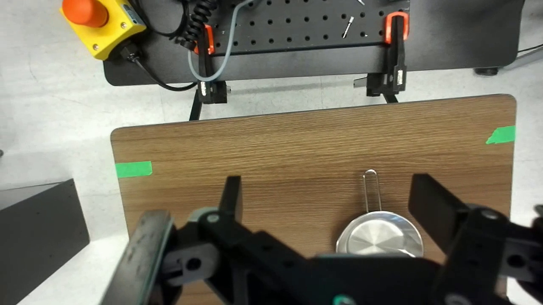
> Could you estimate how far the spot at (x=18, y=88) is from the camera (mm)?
The estimated depth of the spot at (x=18, y=88) from the camera is 1187 millimeters.
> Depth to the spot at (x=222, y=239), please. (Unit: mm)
Along the camera's viewing axis, the spot at (x=222, y=239) is 103 millimeters out.
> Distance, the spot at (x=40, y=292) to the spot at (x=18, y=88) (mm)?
The distance of the spot at (x=40, y=292) from the spot at (x=18, y=88) is about 881 millimeters.
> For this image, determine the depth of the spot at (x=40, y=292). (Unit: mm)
The camera is separated from the spot at (x=40, y=292) by 1370 millimeters.
